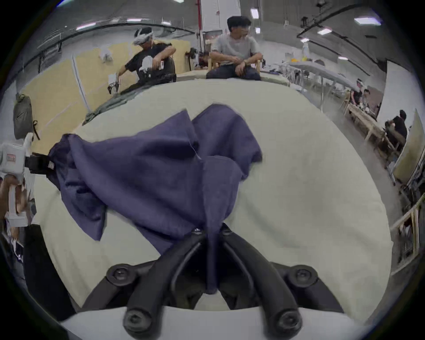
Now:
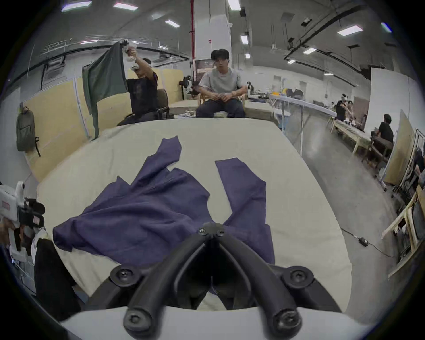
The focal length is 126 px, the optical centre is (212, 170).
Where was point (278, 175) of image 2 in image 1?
[316, 131]
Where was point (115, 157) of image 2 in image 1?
[116, 117]
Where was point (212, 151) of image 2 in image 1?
[234, 101]
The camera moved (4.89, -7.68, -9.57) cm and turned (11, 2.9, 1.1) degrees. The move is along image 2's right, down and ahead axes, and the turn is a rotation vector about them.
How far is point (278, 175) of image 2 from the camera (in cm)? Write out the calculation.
In image 1: (316, 131)
Lens distortion: too large to triangulate
Estimated depth ≈ 38.5 cm
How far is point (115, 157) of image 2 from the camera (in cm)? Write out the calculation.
In image 1: (116, 117)
Lens distortion: too large to triangulate
Estimated depth ≈ 53.6 cm
